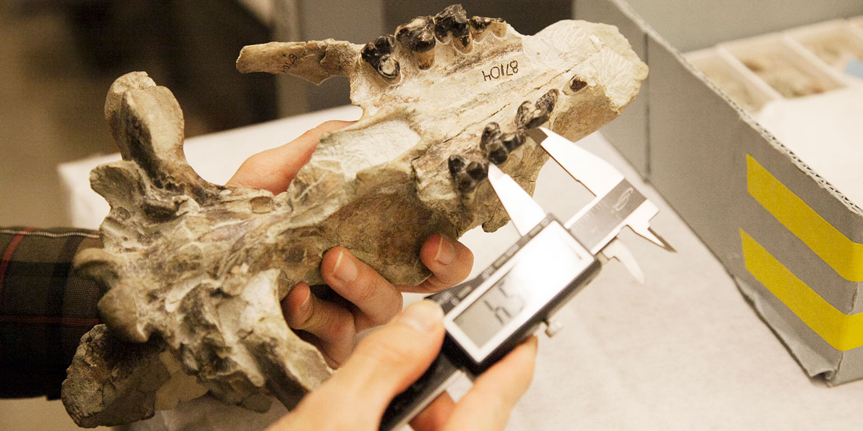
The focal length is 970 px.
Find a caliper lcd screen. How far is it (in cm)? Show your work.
Location: (519, 291)
Endpoints: (464, 334), (572, 248)
Size in the image = √((572 − 464)² + (334 − 248)²) = 138 px
True size ≈ 4.0 cm
Depth = focal length × true size / size in the image = 970 × 4.0 / 138 = 28.1 cm
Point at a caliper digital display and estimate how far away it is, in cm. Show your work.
Location: (520, 291)
Endpoints: (459, 347), (576, 241)
Size in the image = √((576 − 459)² + (347 − 241)²) = 158 px
True size ≈ 4.5 cm
Depth = focal length × true size / size in the image = 970 × 4.5 / 158 = 27.6 cm
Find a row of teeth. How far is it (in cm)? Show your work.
Location: (500, 142)
Endpoints: (455, 183), (559, 91)
Size in the image = √((559 − 455)² + (183 − 91)²) = 139 px
True size ≈ 4.4 cm
Depth = focal length × true size / size in the image = 970 × 4.4 / 139 = 30.7 cm
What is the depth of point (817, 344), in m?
0.386
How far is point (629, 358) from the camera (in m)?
0.397
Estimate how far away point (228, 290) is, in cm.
29.3
